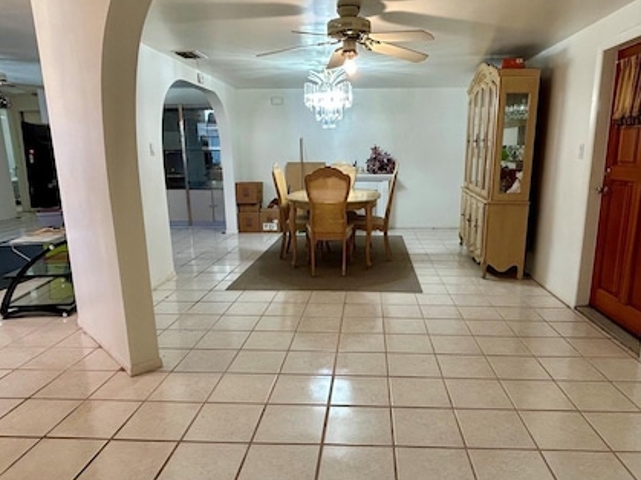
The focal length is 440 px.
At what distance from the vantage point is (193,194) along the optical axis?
760 centimetres

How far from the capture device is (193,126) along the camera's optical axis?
757 cm

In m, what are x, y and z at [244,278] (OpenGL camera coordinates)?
(-0.72, -0.38, -4.27)

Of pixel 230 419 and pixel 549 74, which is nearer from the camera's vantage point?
pixel 230 419

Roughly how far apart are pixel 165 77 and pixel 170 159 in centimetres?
337

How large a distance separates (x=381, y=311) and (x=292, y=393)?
1289 mm

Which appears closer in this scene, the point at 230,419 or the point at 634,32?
the point at 230,419

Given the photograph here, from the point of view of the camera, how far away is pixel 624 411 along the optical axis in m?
1.96

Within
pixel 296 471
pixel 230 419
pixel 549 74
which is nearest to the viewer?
pixel 296 471

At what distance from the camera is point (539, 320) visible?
309cm

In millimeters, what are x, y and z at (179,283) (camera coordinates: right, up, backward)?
(-1312, -417, -4239)

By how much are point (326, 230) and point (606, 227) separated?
7.64 ft

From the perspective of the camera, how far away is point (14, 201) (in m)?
8.15

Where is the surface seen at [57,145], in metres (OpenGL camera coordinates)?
(-1.57, 0.56, -2.79)

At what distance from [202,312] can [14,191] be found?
6.95 metres

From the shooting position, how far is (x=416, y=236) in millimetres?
6203

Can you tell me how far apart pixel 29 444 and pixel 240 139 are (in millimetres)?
5580

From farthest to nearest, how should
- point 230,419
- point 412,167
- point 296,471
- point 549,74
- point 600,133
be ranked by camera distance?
point 412,167
point 549,74
point 600,133
point 230,419
point 296,471

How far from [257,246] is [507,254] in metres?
3.04

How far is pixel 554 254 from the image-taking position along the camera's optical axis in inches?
145

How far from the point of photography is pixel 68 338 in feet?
9.91

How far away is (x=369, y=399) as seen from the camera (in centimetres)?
213

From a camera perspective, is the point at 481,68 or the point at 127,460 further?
the point at 481,68
